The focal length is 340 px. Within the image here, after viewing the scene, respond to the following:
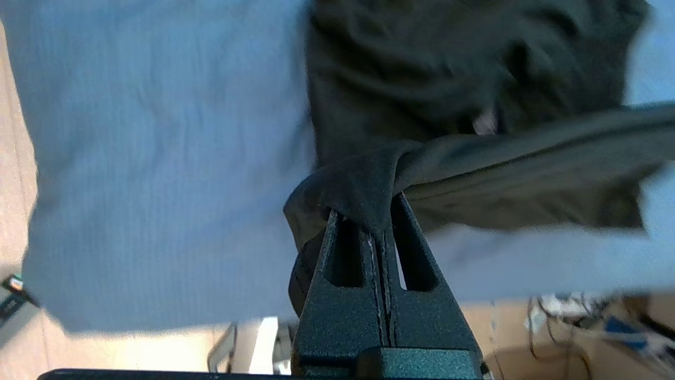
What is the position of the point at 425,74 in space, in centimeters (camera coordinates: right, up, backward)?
(7.7, 10.5, -30.3)

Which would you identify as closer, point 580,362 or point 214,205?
point 214,205

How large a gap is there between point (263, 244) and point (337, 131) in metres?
0.133

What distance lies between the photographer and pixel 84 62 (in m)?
0.280

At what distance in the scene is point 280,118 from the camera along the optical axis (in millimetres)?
323

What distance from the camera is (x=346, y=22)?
0.294 meters

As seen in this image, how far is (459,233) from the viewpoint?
40.2 cm

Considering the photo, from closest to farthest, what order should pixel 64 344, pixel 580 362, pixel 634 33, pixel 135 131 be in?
pixel 135 131 → pixel 634 33 → pixel 64 344 → pixel 580 362

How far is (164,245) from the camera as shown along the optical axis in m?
0.316

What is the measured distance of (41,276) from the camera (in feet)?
1.046

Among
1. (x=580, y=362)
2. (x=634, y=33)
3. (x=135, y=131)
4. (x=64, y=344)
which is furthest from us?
(x=580, y=362)

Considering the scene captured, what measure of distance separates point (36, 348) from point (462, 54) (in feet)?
3.553

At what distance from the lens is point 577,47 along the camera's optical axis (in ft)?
1.176

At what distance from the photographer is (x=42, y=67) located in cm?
27.8

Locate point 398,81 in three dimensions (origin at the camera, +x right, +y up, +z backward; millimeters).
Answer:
(54, 99, -303)

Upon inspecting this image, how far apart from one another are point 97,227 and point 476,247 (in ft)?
1.296

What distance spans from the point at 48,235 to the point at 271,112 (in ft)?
0.747

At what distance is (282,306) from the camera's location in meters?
0.367

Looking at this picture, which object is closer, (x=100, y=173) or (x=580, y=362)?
(x=100, y=173)

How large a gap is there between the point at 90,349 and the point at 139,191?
0.795 meters

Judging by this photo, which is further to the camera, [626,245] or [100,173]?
[626,245]

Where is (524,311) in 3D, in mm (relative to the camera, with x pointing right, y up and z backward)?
(702, -440, -1282)

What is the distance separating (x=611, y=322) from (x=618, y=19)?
1378 mm
